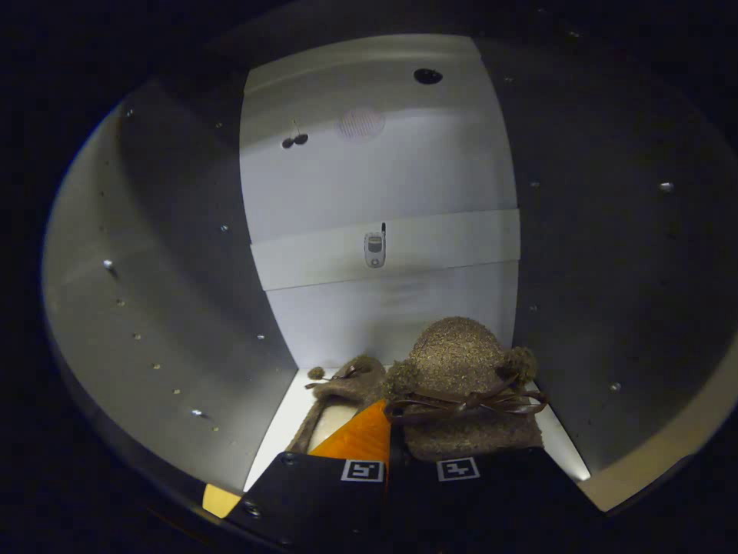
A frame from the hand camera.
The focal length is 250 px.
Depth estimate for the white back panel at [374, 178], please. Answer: 0.277 m
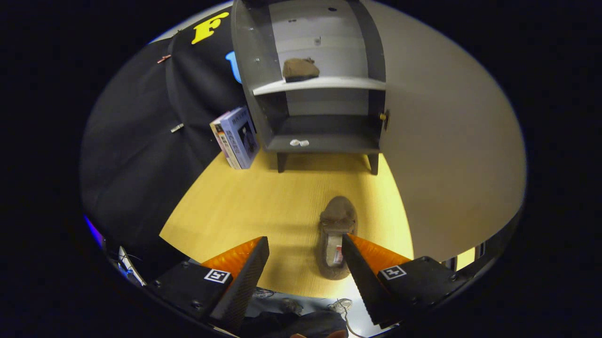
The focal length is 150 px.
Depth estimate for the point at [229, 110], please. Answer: 0.697 m
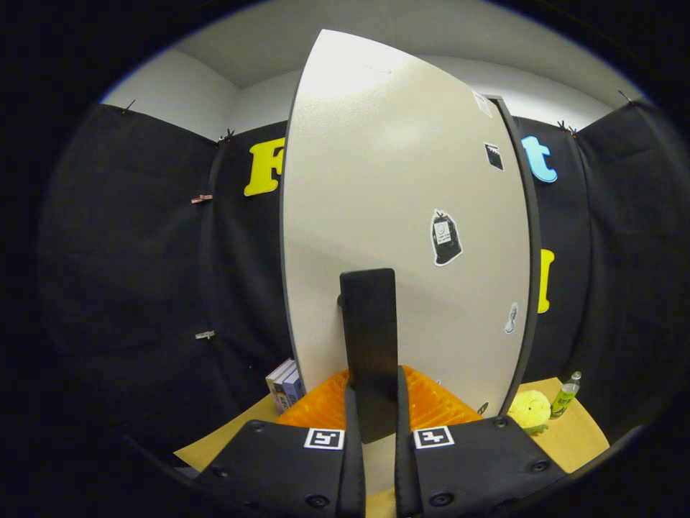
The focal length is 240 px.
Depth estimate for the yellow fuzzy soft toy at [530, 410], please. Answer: 0.329 m
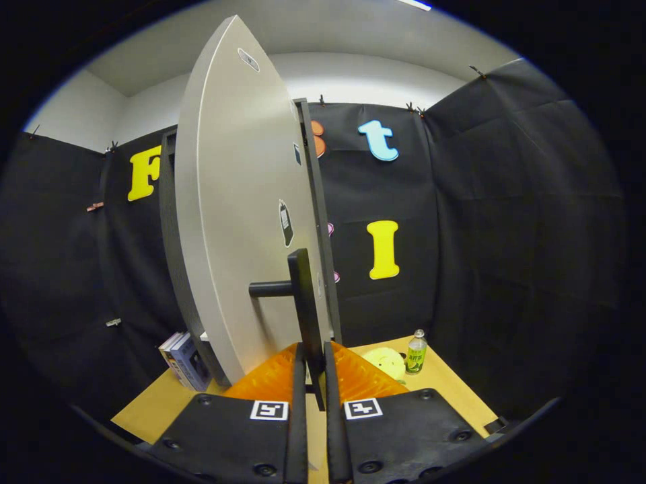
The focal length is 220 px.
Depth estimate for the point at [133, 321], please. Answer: 0.731 m
